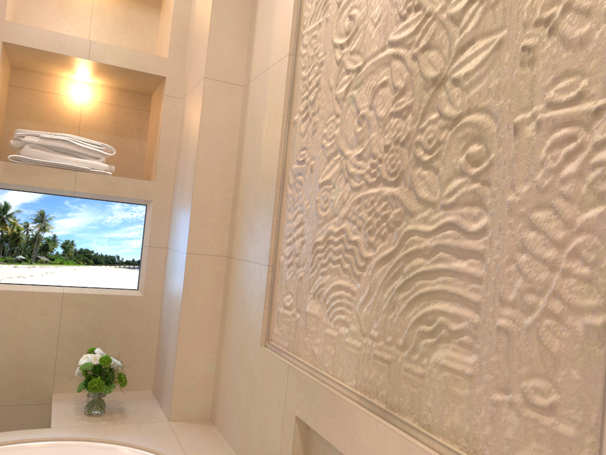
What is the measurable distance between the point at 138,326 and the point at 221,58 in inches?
44.4

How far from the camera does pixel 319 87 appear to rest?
1.43 metres

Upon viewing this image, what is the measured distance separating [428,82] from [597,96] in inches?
14.4

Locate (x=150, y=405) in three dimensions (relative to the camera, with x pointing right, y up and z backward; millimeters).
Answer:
(-588, -683, -2017)

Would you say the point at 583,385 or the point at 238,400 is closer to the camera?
the point at 583,385

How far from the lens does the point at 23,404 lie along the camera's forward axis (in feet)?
6.58

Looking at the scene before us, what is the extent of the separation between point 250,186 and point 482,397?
1.16m

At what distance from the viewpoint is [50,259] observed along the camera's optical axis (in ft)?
6.73

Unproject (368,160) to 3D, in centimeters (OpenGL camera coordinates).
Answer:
(15, 15, -117)

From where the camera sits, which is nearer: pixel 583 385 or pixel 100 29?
pixel 583 385

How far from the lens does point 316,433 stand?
1278 millimetres

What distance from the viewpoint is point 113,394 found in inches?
82.7

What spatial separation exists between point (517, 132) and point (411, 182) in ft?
0.85

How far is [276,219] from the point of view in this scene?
1574 millimetres

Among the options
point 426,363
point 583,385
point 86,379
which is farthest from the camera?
point 86,379

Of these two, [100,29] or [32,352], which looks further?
[100,29]

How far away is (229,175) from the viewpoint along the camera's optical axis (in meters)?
1.95

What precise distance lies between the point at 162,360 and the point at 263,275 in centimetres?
75

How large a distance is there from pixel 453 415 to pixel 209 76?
1.48 metres

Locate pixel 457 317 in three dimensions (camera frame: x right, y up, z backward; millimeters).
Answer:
(253, -146, -857)

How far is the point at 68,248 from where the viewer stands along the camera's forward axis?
6.82 ft

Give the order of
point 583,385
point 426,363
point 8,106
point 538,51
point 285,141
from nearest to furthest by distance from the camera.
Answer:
point 583,385 → point 538,51 → point 426,363 → point 285,141 → point 8,106

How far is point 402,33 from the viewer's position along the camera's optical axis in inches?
42.9
